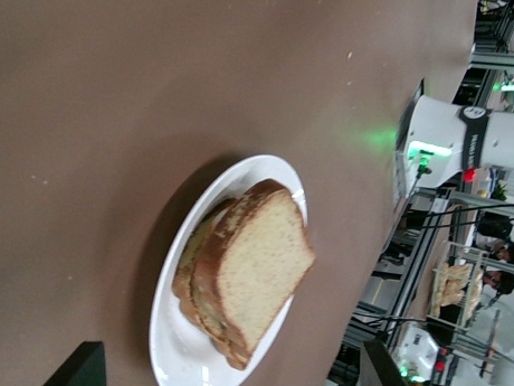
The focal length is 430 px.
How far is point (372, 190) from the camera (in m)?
0.772
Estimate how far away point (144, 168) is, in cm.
29.7
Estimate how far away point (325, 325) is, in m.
0.708
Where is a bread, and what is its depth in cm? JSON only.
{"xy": [251, 260], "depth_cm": 33.4}
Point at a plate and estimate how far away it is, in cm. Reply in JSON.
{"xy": [194, 376], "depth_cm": 37.0}
